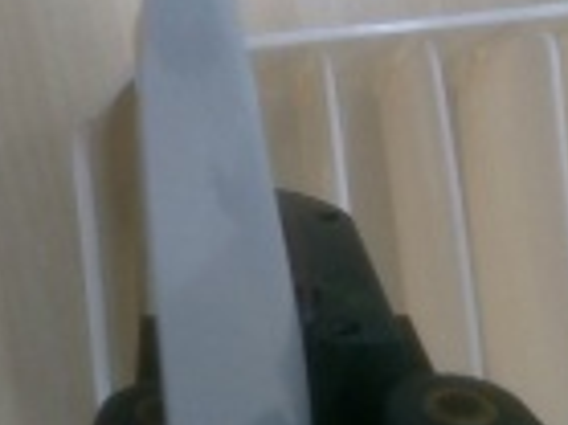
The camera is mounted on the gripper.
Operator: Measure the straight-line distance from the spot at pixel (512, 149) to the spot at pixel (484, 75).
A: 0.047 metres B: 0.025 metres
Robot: B
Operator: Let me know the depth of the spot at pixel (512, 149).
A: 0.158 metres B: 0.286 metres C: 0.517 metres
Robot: B
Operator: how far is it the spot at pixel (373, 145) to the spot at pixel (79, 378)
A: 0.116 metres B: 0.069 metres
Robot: A
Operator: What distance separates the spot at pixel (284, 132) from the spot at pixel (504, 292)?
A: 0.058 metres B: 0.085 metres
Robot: B
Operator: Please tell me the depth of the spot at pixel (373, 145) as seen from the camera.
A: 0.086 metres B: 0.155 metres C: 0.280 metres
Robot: C
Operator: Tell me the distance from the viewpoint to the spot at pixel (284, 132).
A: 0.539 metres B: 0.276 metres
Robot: B
